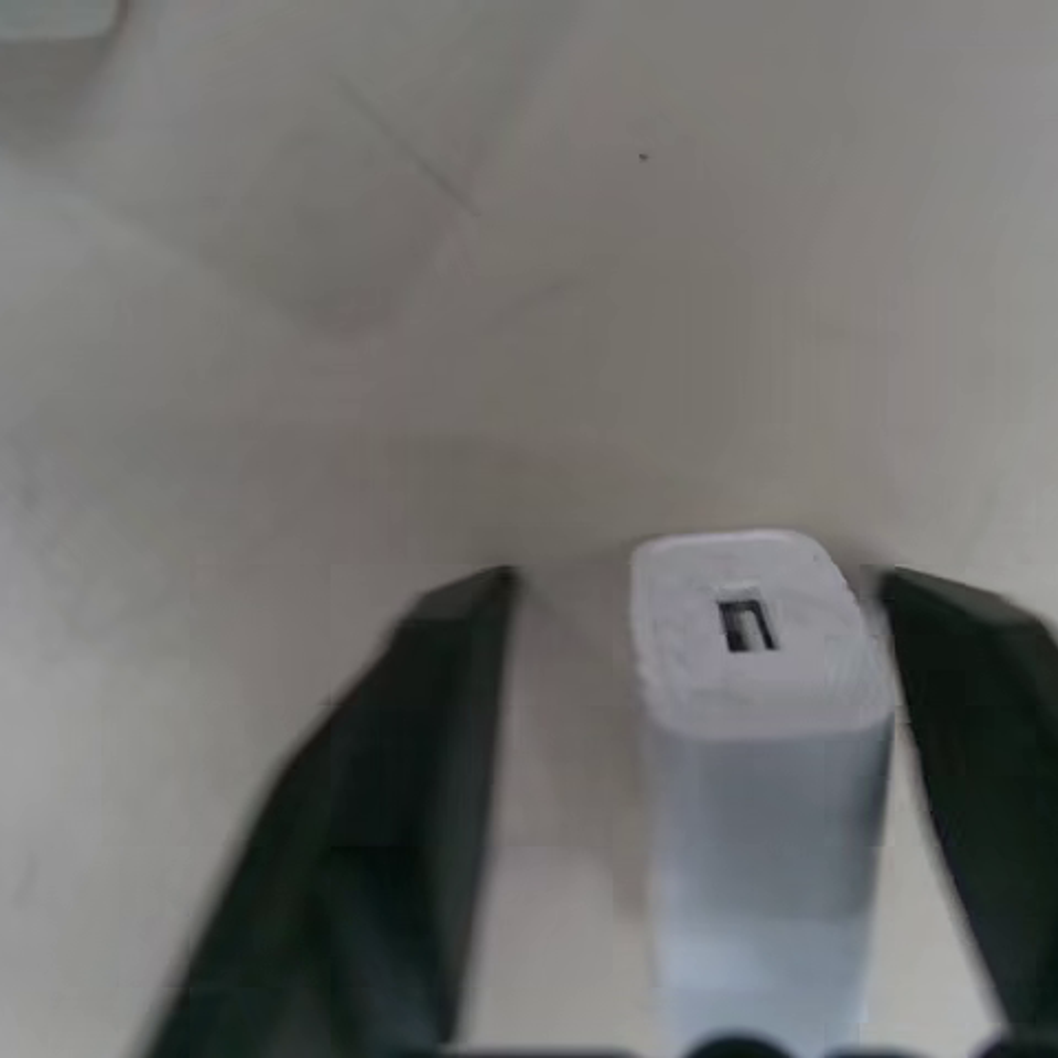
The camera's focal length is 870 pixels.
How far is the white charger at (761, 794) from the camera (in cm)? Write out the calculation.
Physical size: about 2.2 cm
Edge pixels: (651, 803), (886, 785)
Size in the image = sqrt((886 - 651)^2 + (803 - 785)^2) = 236 px
Distance from the camera = focal length * physical size / size in the image = 870 * 2.2 / 236 = 8.1 cm
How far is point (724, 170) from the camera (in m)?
0.08
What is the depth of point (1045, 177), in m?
0.09
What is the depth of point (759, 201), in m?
0.09
